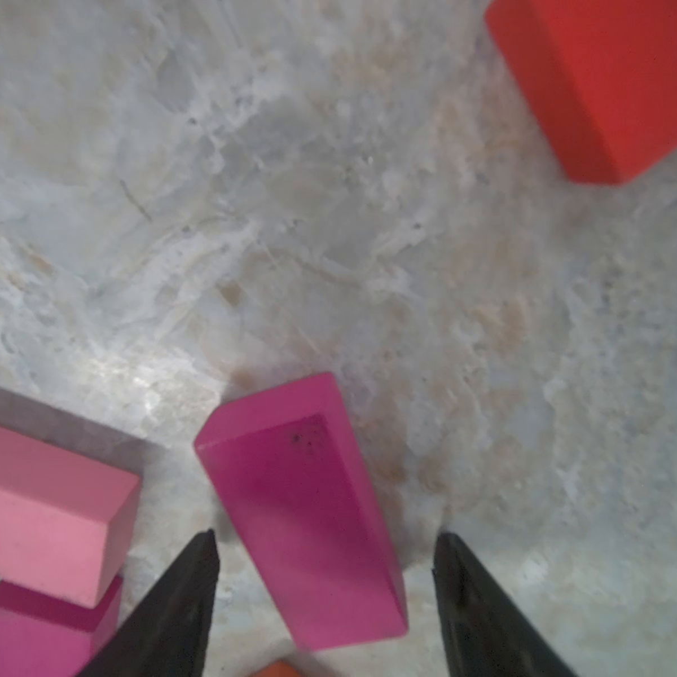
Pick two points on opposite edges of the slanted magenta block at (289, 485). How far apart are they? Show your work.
Physical size ≈ 6.3 cm
Endpoints: (257, 393), (346, 645)
Size in the image = √((346 − 257)² + (645 − 393)²) = 267 px
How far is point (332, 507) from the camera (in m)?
0.078
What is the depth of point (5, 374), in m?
0.090
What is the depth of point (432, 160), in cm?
6.9
